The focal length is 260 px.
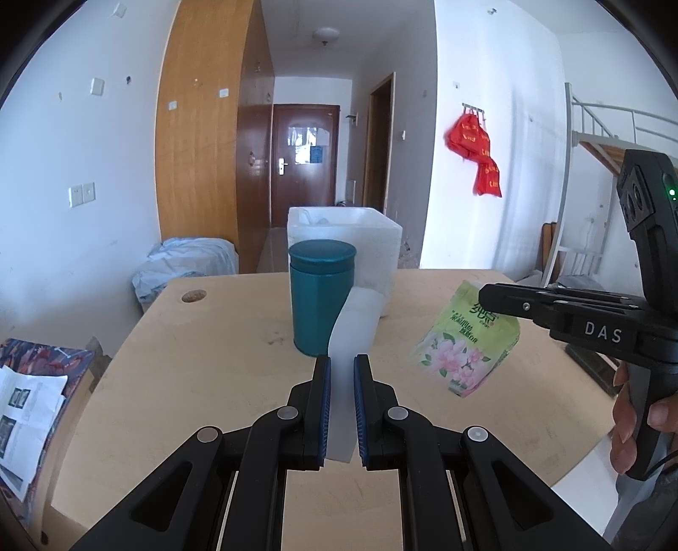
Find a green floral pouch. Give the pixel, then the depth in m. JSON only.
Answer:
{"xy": [466, 343], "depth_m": 0.172}

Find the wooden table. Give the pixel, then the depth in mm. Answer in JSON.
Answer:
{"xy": [203, 381], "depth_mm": 291}

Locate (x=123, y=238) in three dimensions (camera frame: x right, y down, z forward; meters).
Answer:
(-1.163, -0.305, 1.009)

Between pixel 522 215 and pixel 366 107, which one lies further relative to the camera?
pixel 366 107

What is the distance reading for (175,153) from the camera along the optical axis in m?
1.24

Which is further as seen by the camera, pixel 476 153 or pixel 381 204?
pixel 381 204

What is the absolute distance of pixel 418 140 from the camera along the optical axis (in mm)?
1615

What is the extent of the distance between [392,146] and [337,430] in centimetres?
247.4

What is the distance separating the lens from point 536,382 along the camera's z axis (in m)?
0.30

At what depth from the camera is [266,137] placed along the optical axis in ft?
9.31

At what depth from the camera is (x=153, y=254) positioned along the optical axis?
1322mm

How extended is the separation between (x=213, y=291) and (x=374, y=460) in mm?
531

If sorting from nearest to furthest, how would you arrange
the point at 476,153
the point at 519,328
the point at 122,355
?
the point at 519,328, the point at 122,355, the point at 476,153

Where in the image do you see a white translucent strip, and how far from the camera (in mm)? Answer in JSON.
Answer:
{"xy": [354, 322], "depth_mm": 140}

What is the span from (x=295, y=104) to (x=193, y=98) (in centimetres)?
265.8

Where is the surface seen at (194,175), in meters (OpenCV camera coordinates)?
(-0.933, -0.766, 1.345)

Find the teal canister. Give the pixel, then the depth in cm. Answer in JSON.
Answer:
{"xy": [321, 297], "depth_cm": 31.3}

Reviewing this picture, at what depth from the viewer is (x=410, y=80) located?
4.982 feet

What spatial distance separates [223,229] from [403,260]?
1395 millimetres

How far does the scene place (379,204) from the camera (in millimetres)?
3018

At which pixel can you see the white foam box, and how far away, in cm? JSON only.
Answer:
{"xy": [384, 254], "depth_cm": 39.3}

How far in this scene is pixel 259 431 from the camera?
0.06 meters
